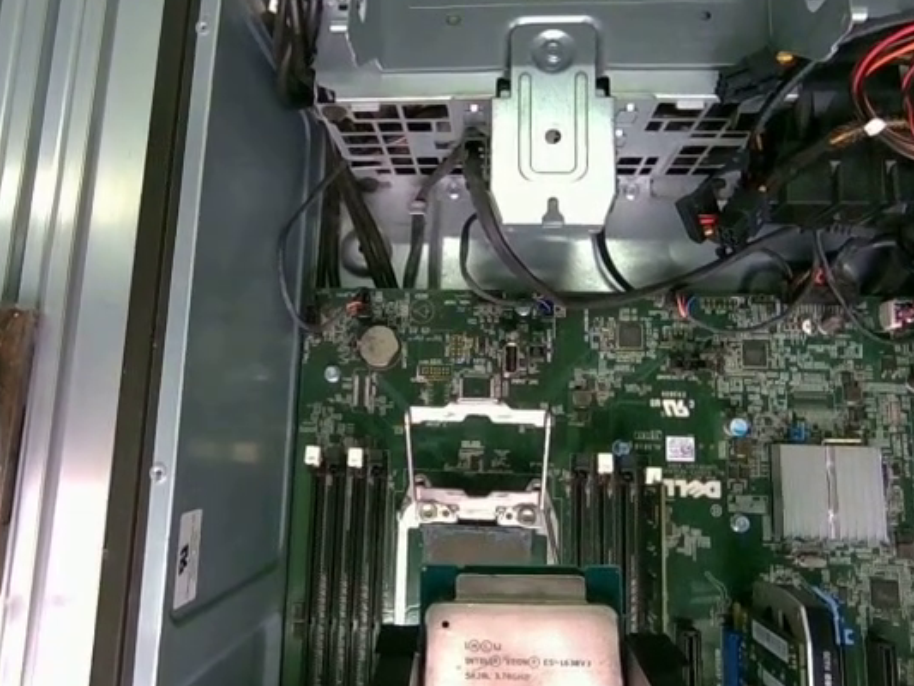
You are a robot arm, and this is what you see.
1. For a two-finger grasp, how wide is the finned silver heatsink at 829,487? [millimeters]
45 mm.
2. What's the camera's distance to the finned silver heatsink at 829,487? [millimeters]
299 mm.
